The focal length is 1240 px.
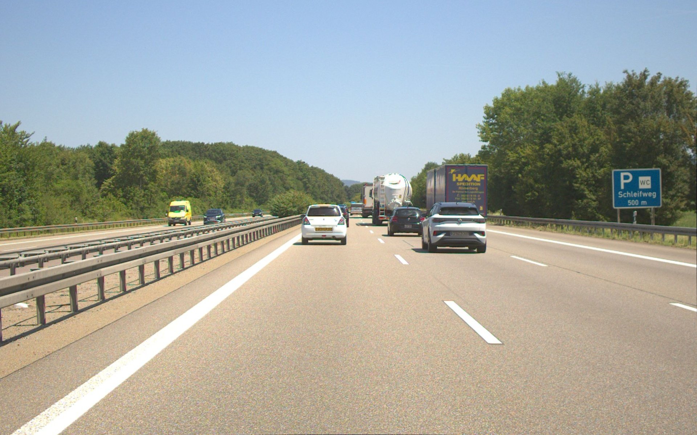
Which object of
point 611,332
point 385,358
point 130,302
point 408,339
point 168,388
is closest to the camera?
point 168,388

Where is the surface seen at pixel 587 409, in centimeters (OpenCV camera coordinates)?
(183, 148, 943)

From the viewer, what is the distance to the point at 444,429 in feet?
27.8

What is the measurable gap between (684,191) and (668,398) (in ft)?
210

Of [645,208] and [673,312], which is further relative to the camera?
[645,208]

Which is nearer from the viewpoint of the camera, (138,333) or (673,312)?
(138,333)

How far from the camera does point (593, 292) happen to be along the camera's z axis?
22012mm

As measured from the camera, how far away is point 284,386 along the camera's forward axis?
10.4 m

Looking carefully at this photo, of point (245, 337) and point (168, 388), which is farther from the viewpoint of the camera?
point (245, 337)

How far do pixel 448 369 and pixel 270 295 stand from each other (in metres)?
9.32

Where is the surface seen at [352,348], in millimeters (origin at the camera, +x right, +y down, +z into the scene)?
(70, 1425, 13172)

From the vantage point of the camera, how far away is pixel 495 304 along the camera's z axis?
19.2 m

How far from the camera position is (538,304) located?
19.1 metres

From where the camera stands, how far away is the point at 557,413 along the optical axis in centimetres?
921

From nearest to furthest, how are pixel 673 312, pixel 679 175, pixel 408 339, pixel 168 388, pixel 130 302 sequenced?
pixel 168 388
pixel 408 339
pixel 673 312
pixel 130 302
pixel 679 175

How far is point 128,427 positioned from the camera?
8.42m

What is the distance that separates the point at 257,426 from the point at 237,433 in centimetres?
32

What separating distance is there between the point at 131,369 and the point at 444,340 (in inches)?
161

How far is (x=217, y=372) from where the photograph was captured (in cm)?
1121

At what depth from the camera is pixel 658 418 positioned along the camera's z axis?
8982mm

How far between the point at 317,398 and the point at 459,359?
9.16 feet

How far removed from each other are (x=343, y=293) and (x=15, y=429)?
42.7 ft

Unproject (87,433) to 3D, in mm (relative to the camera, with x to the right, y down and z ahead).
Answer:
(-1728, 1468, 8317)
